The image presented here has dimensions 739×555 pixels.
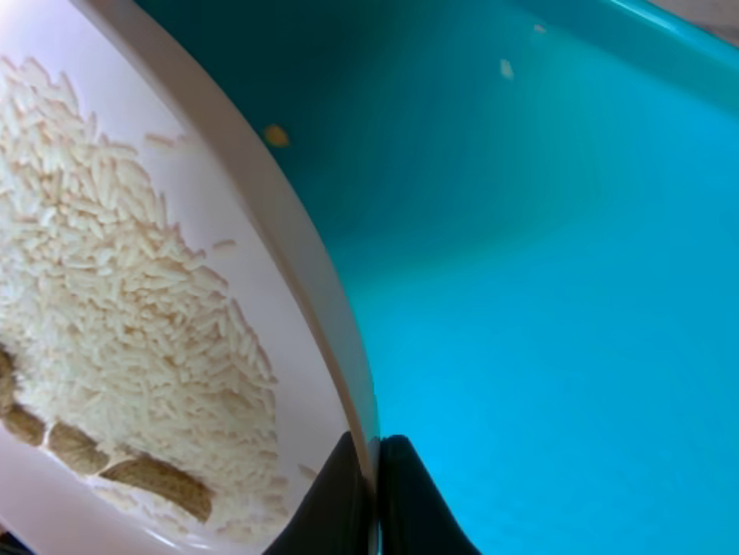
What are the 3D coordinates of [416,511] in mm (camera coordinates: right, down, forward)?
(6, 30, 64)

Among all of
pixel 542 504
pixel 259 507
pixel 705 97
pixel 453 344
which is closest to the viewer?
pixel 259 507

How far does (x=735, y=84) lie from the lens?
15.2cm

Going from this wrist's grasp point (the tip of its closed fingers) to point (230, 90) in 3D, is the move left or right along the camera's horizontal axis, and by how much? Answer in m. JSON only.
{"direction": "left", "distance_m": 0.052}

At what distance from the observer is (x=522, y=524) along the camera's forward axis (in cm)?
28.6

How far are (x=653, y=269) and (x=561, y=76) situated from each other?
85 mm

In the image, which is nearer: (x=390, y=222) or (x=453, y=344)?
(x=390, y=222)

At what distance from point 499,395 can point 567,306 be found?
5.8 centimetres

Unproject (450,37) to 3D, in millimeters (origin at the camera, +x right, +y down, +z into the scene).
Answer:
(27, -80, 166)

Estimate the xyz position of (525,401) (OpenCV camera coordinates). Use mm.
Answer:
(75, 60, 239)

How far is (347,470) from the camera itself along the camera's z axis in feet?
0.247

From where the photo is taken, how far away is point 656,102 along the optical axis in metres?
0.165

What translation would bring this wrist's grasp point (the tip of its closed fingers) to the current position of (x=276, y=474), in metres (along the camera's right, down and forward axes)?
(-0.021, 0.010, 0.017)

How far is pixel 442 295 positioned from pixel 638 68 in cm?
10.9

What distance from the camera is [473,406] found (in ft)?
0.805

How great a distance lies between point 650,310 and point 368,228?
121 millimetres

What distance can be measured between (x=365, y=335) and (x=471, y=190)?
85 millimetres

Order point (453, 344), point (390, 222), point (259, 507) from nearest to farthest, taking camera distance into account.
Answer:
point (259, 507) → point (390, 222) → point (453, 344)

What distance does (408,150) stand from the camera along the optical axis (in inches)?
7.38

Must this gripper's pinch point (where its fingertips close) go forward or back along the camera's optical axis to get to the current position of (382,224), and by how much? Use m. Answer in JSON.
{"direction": "forward", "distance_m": 0.109}

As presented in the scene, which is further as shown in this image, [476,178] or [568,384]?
[568,384]

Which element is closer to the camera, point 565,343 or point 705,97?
point 705,97

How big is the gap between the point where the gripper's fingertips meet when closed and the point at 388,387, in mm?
155

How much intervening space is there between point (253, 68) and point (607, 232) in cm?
14.6

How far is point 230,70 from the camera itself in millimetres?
184

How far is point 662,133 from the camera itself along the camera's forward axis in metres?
0.170

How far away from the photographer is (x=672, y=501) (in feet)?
0.841
